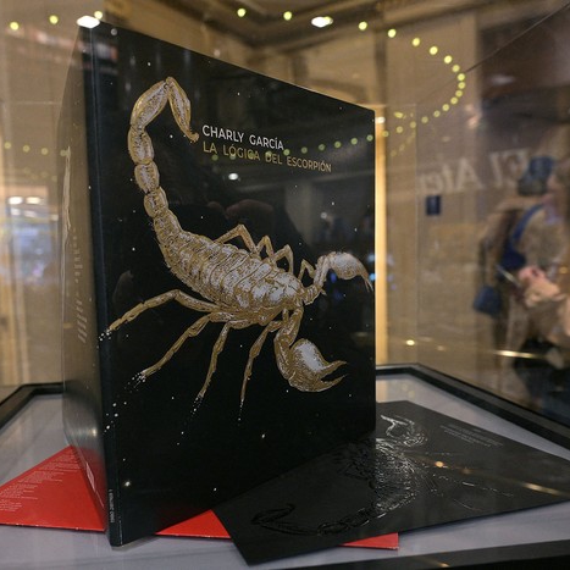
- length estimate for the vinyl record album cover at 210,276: 303 mm
